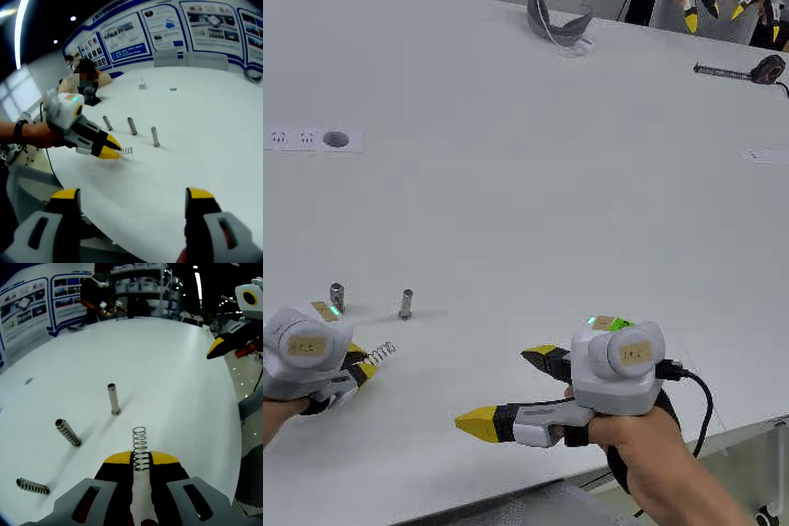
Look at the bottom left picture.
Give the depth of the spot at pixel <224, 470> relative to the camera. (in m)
0.103 meters.
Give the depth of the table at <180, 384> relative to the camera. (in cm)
Around 25.0 centimeters.
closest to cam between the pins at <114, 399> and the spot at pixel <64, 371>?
The pins at <114, 399> is nearer the lens.
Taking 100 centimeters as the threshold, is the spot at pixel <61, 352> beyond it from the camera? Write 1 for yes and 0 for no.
0
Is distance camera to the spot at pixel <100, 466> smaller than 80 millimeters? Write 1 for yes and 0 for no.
0
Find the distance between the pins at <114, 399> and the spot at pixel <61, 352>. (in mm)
That's roughly 444 millimeters.
